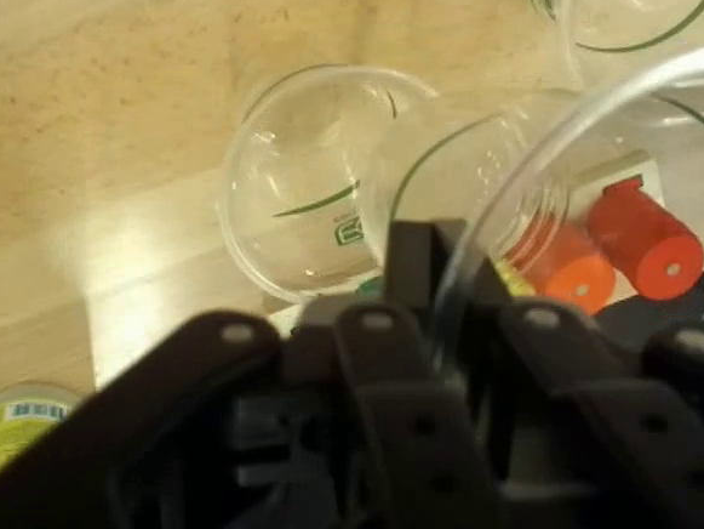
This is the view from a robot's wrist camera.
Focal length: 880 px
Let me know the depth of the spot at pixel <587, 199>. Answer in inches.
Around 18.5 in.
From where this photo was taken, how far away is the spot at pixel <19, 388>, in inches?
17.8 in, roughly.
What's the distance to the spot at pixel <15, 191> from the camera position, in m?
It's about 0.401 m away.
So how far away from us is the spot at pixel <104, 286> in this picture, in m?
0.439 m, roughly.
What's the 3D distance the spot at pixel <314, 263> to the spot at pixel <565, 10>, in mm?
I'd say 174 mm.
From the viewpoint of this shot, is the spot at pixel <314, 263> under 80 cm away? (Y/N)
Y
